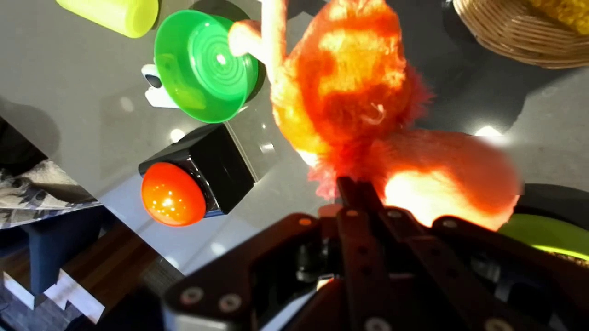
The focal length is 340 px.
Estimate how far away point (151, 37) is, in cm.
42.5
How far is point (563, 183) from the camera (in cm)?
31.3
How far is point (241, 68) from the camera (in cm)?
38.5
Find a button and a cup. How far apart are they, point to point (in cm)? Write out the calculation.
Button: pixel (180, 191), depth ≈ 38.7 cm
Cup: pixel (191, 50), depth ≈ 40.1 cm
Difference in the image plane ≈ 16.6 cm
Depth difference = 40.1 − 38.7 = 1.4 cm
Straight-line distance = √(difference in the image plane² + depth difference²) = √(16.6² + 1.4²) = 16.7 cm
